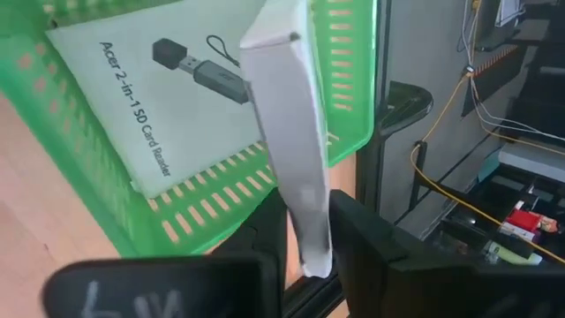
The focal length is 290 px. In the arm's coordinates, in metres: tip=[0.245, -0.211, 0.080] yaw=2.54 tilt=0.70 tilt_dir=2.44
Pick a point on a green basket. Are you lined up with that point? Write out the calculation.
Green basket: pixel (348, 97)
Spot straight below the gripper: (214, 147)
Offset right in the image ≈ 0.078 m
Offset up in the image ≈ 0.022 m
Image right, in the arm's axes = (cos(yaw), sin(yaw)) = (cos(2.54), sin(2.54)) = (-0.824, 0.566)
Image up, in the arm's axes = (-sin(yaw), cos(yaw)) = (-0.566, -0.824)
Move = offset right × image right + offset up × image up = 0.078 × (-0.824, 0.566) + 0.022 × (-0.566, -0.824) = (-0.077, 0.026) m
New position = tip + move = (0.245, -0.211) + (-0.077, 0.026) = (0.168, -0.185) m
Length of the move = √((-0.077)² + 0.026²) = 0.081 m
Lined up (within 0.02 m)? 0.081 ≥ 0.02, so no
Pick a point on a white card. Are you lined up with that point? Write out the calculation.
White card: pixel (296, 151)
Spot straight below the gripper: (214, 147)
Offset right in the image ≈ -0.022 m, after correcting for the viewing angle (in raw pixels, the point is right of the landing spot)
Offset up in the image ≈ 0.034 m
Image right, in the arm's axes = (cos(yaw), sin(yaw)) = (cos(2.54), sin(2.54)) = (-0.824, 0.566)
Image up, in the arm's axes = (-sin(yaw), cos(yaw)) = (-0.566, -0.824)
Move = offset right × image right + offset up × image up = -0.022 × (-0.824, 0.566) + 0.034 × (-0.566, -0.824) = (-0.001, -0.040) m
New position = tip + move = (0.245, -0.211) + (-0.001, -0.040) = (0.244, -0.251) m
Length of the move = √((-0.001)² + (-0.040)²) = 0.040 m
Lined up (within 0.02 m)? 0.040 ≥ 0.02, so no
